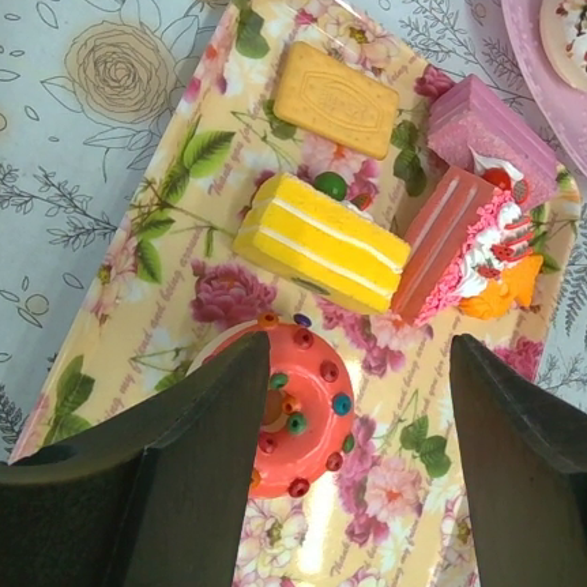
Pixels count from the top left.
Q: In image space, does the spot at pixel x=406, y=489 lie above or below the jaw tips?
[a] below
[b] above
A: a
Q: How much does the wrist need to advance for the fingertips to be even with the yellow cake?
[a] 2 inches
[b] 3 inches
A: b
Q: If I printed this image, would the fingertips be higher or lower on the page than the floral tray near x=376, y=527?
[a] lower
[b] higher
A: b
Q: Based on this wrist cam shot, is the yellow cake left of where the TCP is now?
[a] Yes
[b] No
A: a
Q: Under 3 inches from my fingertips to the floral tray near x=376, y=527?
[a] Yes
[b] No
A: b
